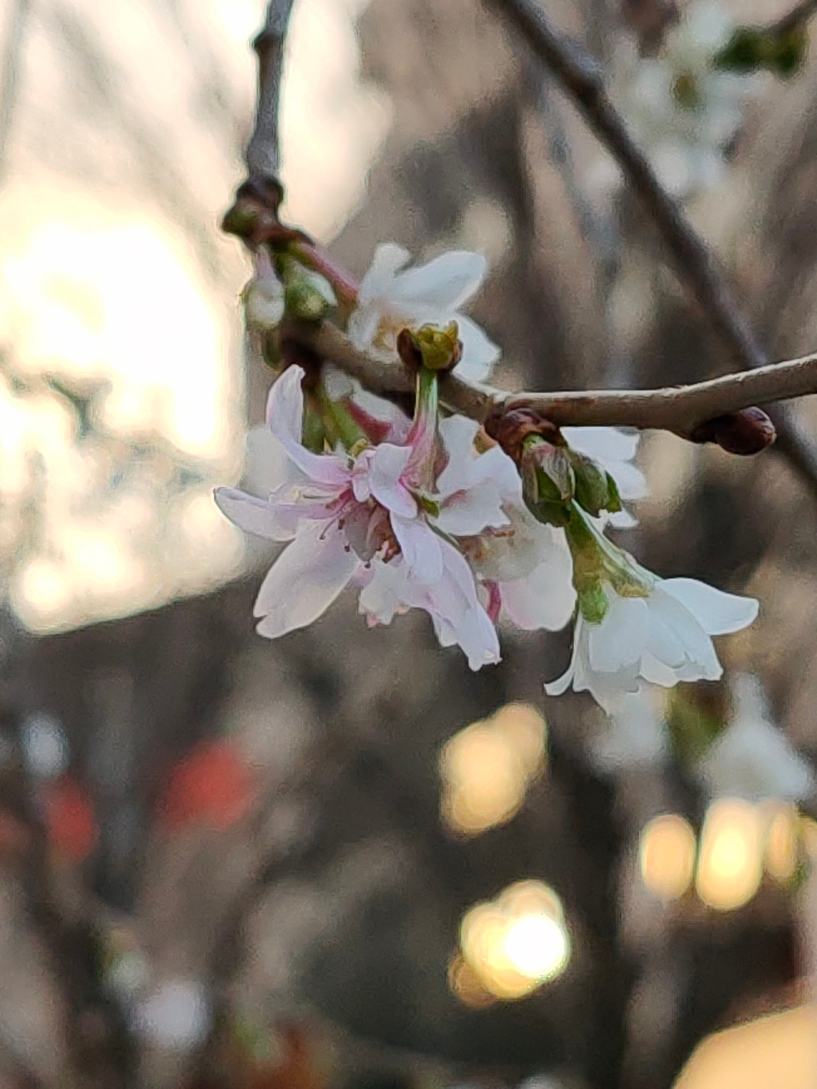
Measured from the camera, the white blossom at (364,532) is 18.3 centimetres away.
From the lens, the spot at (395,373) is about 18.7 centimetres away.
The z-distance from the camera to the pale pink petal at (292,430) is 17.7 centimetres.
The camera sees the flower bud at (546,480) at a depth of 17.3 centimetres.
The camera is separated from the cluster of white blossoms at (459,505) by 18.2 centimetres.
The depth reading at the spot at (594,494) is 17.8 centimetres.
